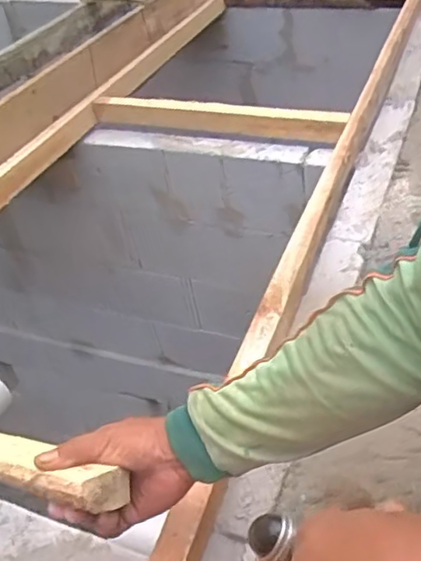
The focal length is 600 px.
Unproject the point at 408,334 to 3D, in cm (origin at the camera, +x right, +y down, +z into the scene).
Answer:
(14.4, 4.0, 42.6)

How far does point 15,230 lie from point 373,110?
99.4cm

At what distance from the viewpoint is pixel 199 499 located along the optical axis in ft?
2.082

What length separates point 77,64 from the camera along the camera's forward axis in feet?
4.739

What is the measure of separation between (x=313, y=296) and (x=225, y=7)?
1460 millimetres

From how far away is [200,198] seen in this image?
1.344m

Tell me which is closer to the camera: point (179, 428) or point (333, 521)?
point (333, 521)

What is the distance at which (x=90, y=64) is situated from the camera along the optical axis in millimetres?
1473

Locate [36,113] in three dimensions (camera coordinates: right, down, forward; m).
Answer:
(-0.382, -0.371, 1.341)

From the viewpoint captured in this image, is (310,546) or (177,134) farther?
(177,134)

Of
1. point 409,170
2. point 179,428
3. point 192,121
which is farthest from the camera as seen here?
point 192,121

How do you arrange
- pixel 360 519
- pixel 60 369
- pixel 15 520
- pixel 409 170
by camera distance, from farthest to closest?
pixel 60 369 > pixel 409 170 > pixel 15 520 > pixel 360 519

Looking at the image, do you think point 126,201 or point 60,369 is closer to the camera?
point 126,201

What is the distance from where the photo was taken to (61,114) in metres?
1.415

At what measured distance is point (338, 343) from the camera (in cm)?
45.4

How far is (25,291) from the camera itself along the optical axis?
6.242ft

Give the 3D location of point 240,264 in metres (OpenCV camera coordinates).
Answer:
(0.075, -0.039, 1.466)

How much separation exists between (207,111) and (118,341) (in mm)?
847

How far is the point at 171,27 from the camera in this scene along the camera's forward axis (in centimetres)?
179.7

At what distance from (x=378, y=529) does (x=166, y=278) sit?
1356 mm

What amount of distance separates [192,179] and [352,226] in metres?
0.409

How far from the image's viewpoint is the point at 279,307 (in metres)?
0.831

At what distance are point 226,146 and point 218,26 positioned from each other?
89.8 centimetres
